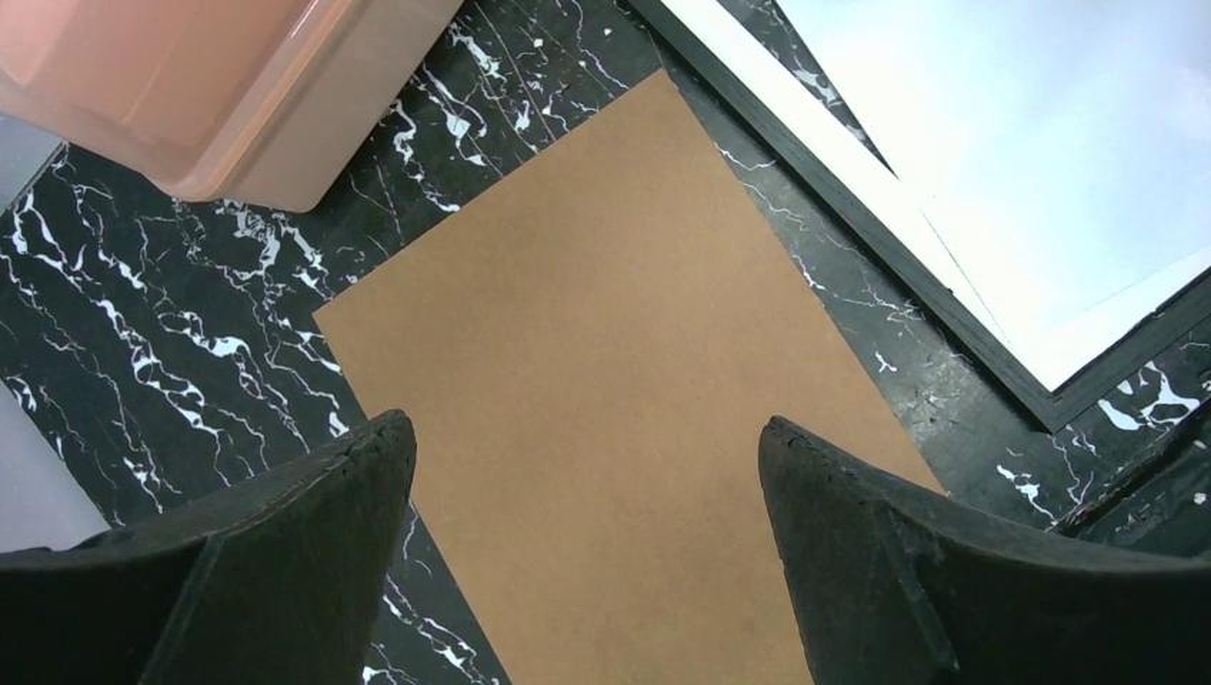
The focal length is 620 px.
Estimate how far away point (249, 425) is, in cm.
46.3
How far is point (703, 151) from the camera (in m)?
0.398
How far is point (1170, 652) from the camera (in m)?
0.047
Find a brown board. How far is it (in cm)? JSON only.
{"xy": [590, 334], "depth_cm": 41.0}
